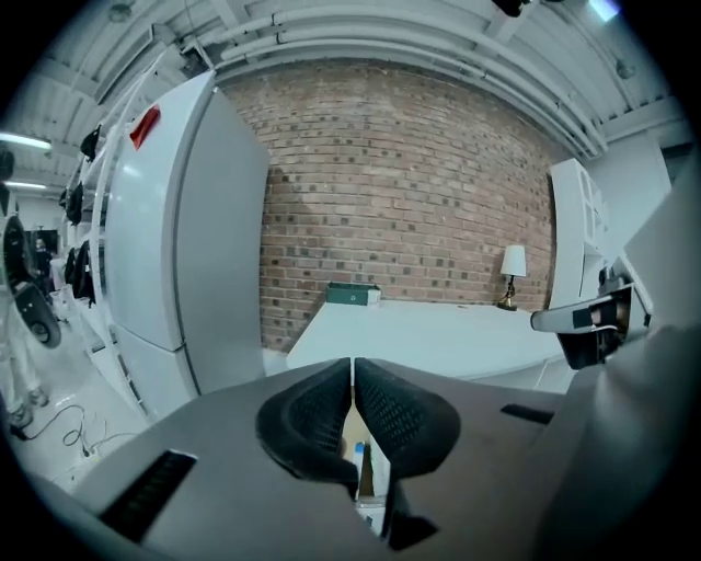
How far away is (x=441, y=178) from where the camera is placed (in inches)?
34.79

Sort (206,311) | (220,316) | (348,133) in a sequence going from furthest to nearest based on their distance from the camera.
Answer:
(348,133), (220,316), (206,311)

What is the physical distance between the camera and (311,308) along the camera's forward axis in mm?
969

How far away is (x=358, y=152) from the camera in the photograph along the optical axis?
0.865 m

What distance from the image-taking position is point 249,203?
27.02 inches

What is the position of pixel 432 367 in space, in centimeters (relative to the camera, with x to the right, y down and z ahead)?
(19.1, 21.5, 34.2)

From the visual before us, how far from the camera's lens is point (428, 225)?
918 millimetres

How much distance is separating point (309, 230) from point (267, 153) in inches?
20.41

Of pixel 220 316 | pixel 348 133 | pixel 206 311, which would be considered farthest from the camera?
pixel 348 133

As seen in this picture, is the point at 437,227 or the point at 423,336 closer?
the point at 423,336

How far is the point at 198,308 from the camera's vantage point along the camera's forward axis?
444 millimetres

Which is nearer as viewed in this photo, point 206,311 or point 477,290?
point 206,311

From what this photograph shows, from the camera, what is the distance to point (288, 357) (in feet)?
1.083

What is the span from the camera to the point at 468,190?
0.892m

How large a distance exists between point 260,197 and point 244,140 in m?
0.307

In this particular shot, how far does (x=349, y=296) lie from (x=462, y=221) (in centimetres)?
86.1

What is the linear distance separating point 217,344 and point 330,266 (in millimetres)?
674

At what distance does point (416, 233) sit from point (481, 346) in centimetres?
69.0

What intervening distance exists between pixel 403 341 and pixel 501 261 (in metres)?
1.077

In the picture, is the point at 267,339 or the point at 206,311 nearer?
the point at 206,311

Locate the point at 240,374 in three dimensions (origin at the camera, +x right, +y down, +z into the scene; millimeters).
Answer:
(-570, 497, 680)

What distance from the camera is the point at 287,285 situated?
3.122ft

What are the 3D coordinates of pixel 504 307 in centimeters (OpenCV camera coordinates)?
(101.3, 19.9, 85.5)
